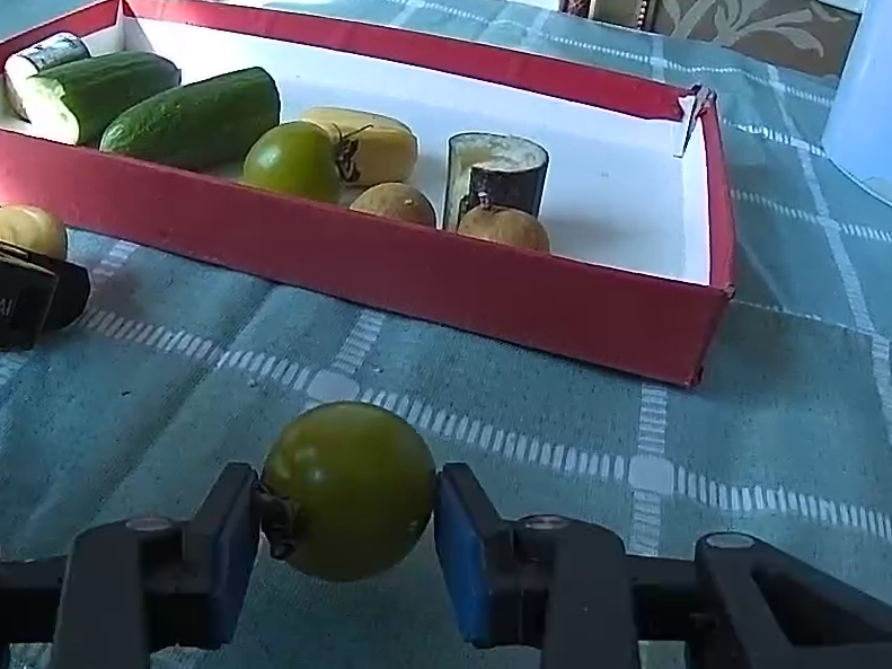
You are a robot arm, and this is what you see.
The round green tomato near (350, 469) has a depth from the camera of 13 centimetres.
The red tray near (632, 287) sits 23 centimetres from the camera.
